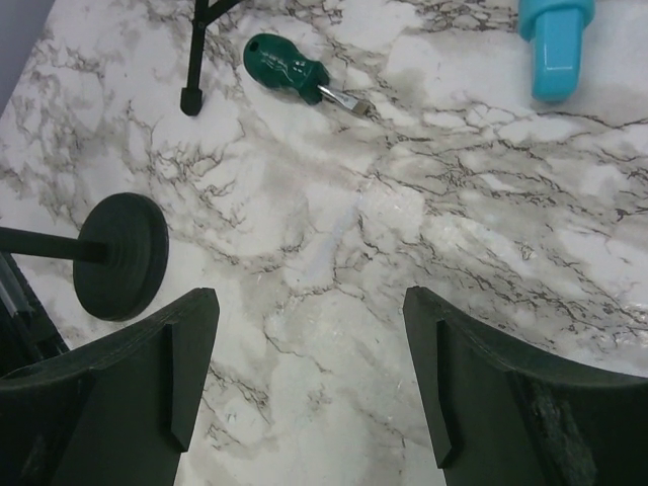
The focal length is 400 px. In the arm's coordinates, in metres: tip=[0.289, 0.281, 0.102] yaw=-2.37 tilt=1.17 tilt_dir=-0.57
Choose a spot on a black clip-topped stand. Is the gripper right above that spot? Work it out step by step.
Black clip-topped stand: at (189, 98)
Spot straight below the gripper: (389, 311)
Offset right in the image ≈ -0.149 m
Offset up in the image ≈ 0.171 m
Image right, in the arm's axes = (cos(yaw), sin(yaw)) = (cos(-2.37), sin(-2.37)) = (-0.717, -0.697)
Image up, in the arm's axes = (-sin(yaw), cos(yaw)) = (0.697, -0.717)
Move = offset right · image right + offset up · image up = -0.149 · (-0.717, -0.697) + 0.171 · (0.697, -0.717) = (0.226, -0.019) m
Target = tip + move = (0.289, 0.281) + (0.226, -0.019) = (0.515, 0.262) m
Length of the move = √(0.226² + (-0.019)²) = 0.227 m
Lined up (within 0.02 m)? 0.227 ≥ 0.02, so no
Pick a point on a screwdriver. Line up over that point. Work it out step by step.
Screwdriver: at (273, 61)
Spot straight below the gripper: (389, 311)
Offset right in the image ≈ -0.057 m
Offset up in the image ≈ 0.160 m
Image right, in the arm's axes = (cos(yaw), sin(yaw)) = (cos(-2.37), sin(-2.37)) = (-0.717, -0.697)
Image up, in the arm's axes = (-sin(yaw), cos(yaw)) = (0.697, -0.717)
Move = offset right · image right + offset up · image up = -0.057 · (-0.717, -0.697) + 0.160 · (0.697, -0.717) = (0.152, -0.075) m
Target = tip + move = (0.289, 0.281) + (0.152, -0.075) = (0.441, 0.206) m
Length of the move = √(0.152² + (-0.075)²) = 0.169 m
Lined up before moving (within 0.02 m)? 0.169 ≥ 0.02, so no
